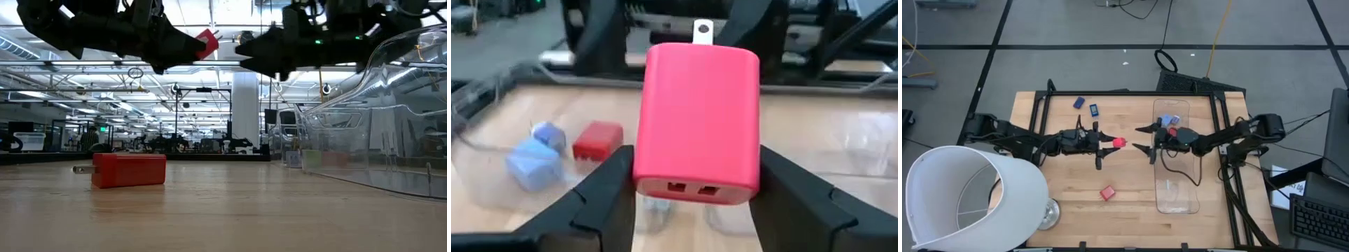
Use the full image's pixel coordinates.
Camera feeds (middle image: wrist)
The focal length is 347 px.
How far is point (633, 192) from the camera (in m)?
0.09
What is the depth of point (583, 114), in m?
0.54
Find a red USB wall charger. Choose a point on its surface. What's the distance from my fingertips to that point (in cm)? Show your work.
Where the fingertips would meet: pixel (688, 156), depth ~ 11.0 cm
Red USB wall charger: pixel (698, 124), depth ~ 9.1 cm
Forward = object depth - fingertip depth = 9.1 - 11.0 = -1.9 cm
Right of the fingertips ~ 0.1 cm
Down from the fingertips ~ -1.2 cm
Straight-line distance = sqrt(forward**2 + right**2 + down**2) = sqrt((-1.9)**2 + 0.1**2 + (-1.2)**2) = 2.2 cm
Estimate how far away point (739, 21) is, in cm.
19.1
